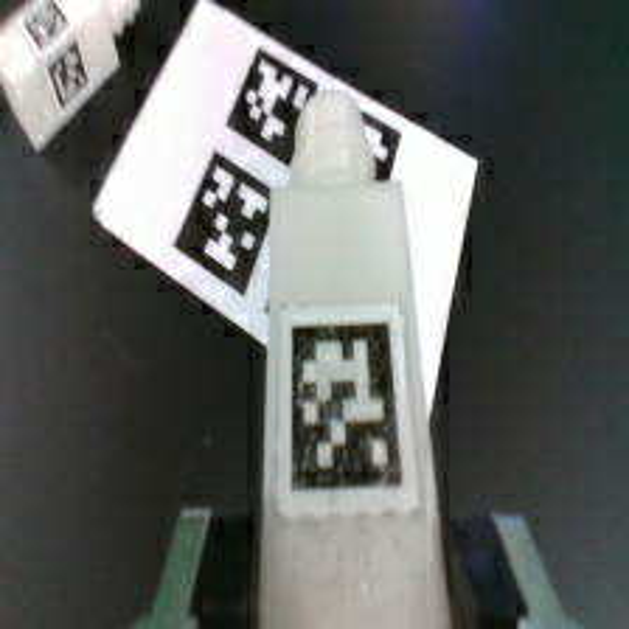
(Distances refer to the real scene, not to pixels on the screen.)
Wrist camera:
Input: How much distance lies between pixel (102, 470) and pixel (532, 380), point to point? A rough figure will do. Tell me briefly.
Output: Around 228 mm.
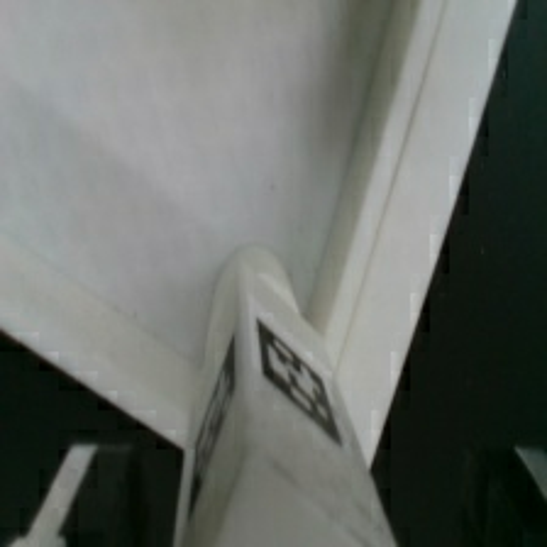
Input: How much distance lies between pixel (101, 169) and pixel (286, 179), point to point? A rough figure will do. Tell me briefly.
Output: Around 66 mm.
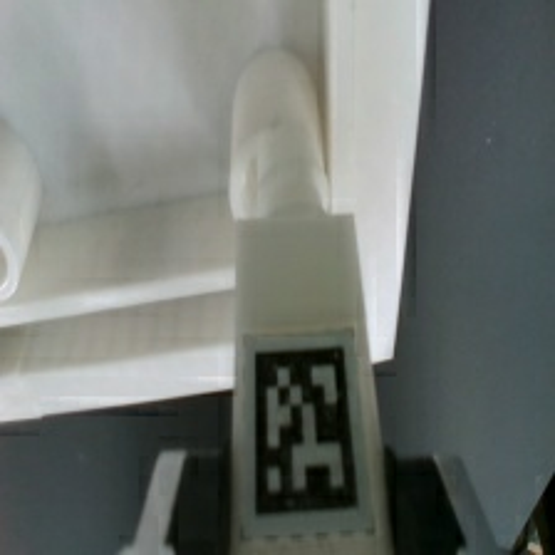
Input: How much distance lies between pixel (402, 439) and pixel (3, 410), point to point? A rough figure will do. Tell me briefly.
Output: Around 239 mm.
